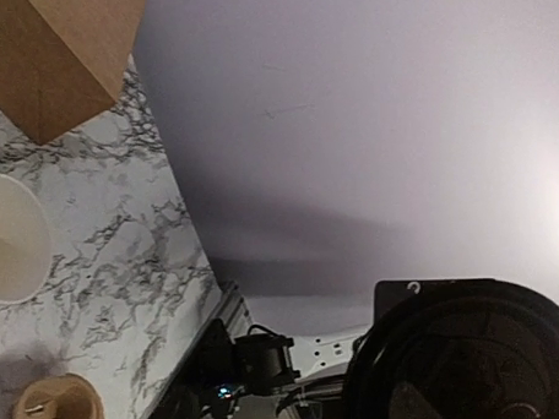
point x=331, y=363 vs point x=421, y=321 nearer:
point x=421, y=321
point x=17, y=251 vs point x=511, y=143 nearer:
point x=17, y=251
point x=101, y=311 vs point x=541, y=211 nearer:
point x=101, y=311
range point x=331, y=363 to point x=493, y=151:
17.0 inches
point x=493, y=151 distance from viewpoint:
24.7 inches
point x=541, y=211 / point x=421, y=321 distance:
25.5 inches
